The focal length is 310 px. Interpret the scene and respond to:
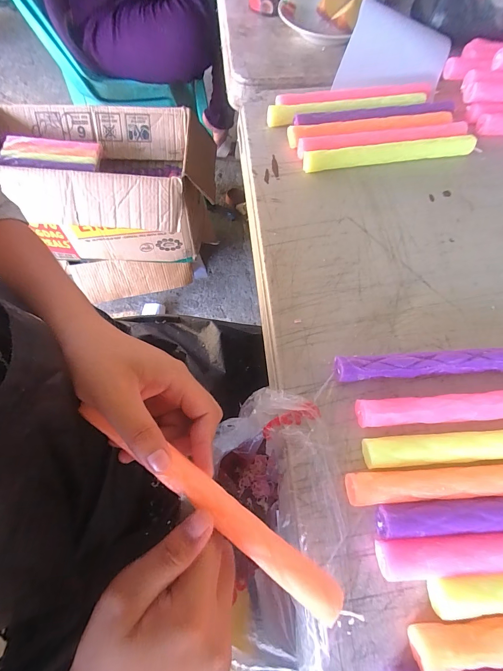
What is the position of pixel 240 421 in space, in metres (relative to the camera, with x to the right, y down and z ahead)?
(-0.010, 0.083, 0.303)

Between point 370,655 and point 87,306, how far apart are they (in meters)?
0.306

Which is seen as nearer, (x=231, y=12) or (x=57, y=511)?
(x=57, y=511)

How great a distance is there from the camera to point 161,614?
16.1 cm

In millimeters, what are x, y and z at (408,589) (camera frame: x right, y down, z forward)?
(106, 171, 210)

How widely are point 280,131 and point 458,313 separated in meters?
0.299

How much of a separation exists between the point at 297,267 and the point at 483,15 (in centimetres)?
46.0

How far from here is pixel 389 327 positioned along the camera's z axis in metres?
0.284

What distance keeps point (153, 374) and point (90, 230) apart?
0.723 m

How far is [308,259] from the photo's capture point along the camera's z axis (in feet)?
1.030

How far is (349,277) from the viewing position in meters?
0.307

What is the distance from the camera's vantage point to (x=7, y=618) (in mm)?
162

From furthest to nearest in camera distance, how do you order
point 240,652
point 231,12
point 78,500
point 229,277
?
1. point 229,277
2. point 231,12
3. point 240,652
4. point 78,500

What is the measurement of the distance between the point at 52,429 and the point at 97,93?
3.369ft

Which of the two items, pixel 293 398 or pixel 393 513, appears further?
pixel 293 398

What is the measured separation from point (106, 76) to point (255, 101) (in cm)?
69.5

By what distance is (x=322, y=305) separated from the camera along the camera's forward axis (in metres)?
0.294

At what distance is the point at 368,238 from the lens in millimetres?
323

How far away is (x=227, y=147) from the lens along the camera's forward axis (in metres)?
1.356

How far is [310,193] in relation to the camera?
348mm

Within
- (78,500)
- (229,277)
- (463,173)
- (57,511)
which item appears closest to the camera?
(57,511)

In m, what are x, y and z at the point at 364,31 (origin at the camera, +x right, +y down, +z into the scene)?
(0.146, -0.393, 0.393)

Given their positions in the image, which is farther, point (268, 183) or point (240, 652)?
point (268, 183)
